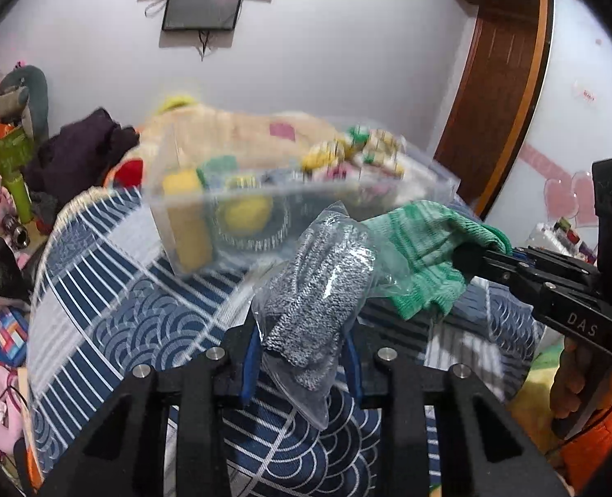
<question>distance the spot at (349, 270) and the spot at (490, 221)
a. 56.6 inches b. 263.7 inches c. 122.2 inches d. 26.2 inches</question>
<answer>a.</answer>
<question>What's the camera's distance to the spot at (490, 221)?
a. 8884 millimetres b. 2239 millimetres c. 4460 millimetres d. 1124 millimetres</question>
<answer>d.</answer>
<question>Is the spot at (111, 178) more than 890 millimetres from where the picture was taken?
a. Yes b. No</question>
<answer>b.</answer>
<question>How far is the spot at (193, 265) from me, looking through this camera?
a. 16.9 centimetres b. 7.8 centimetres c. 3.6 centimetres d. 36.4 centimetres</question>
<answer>a.</answer>
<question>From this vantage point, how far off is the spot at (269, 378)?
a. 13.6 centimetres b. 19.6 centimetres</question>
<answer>a.</answer>
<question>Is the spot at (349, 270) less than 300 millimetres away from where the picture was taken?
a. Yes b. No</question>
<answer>a.</answer>
